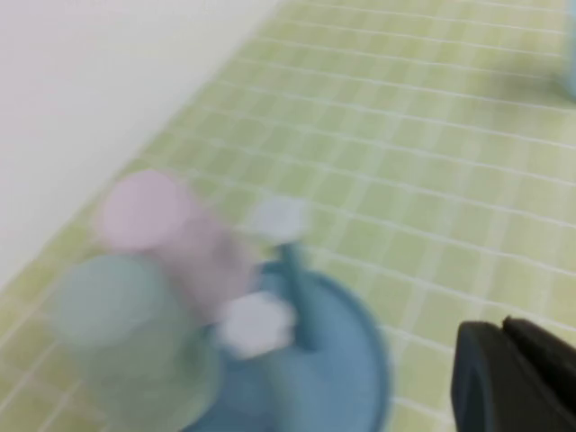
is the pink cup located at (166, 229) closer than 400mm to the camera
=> yes
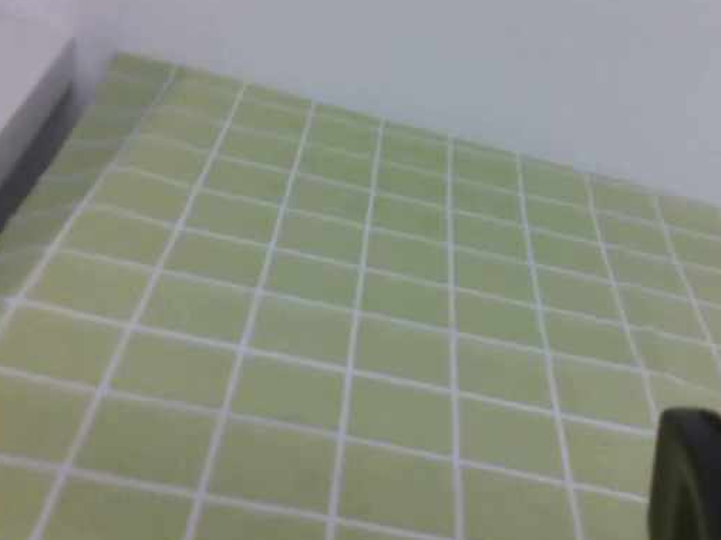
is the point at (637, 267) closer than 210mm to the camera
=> no
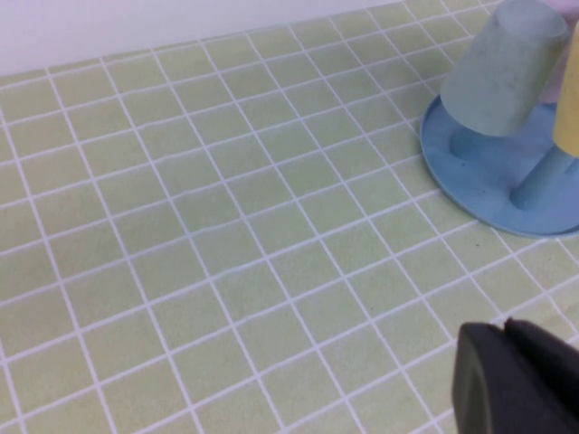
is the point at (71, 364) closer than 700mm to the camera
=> yes
